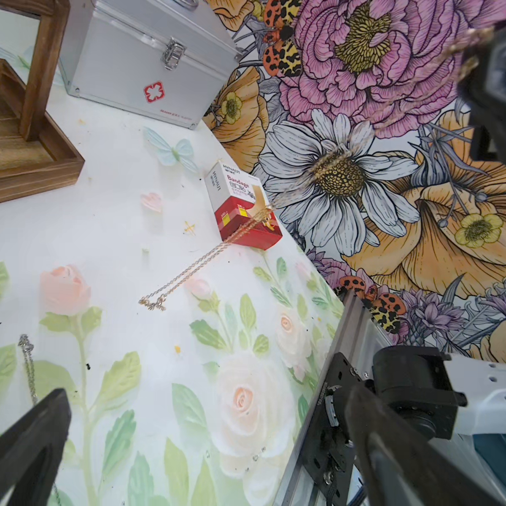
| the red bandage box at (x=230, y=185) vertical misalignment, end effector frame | 0.044m down |
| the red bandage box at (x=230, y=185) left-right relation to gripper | right |
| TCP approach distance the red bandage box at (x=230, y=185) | 0.406m |
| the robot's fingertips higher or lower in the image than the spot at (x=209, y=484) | higher |
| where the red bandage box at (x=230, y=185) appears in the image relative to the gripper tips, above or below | above |
